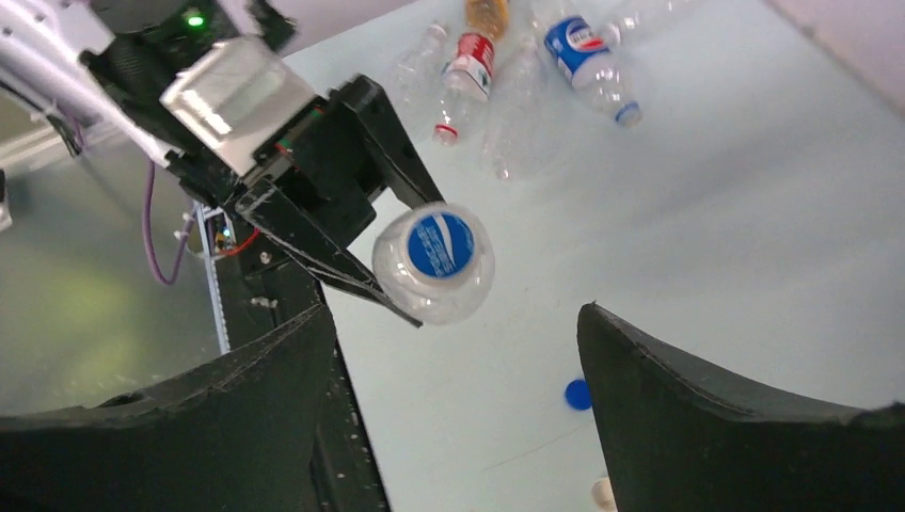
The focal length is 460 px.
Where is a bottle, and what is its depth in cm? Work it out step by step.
Location: (576, 47)
Opposite edges: (565, 76), (608, 47)
Size in the image = √((608 − 565)² + (76 − 47)²) = 52 px
Actual size ≈ 6.2 cm
Distance = focal length × actual size ÷ size in the image = 460 × 6.2 ÷ 52 = 54.8 cm
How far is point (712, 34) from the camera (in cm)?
62.4
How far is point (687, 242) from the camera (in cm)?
51.0
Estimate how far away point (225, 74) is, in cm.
18.4
